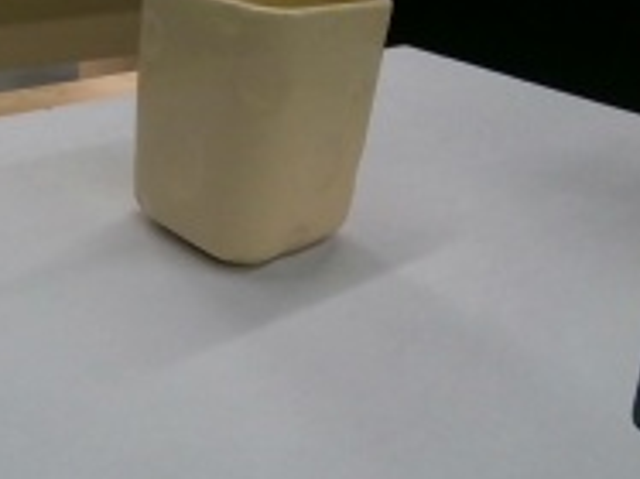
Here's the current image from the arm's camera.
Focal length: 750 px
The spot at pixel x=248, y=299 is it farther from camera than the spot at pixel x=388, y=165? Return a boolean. False
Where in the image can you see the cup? x=254, y=107
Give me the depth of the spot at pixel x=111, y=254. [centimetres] I'd estimate 32.0 centimetres.
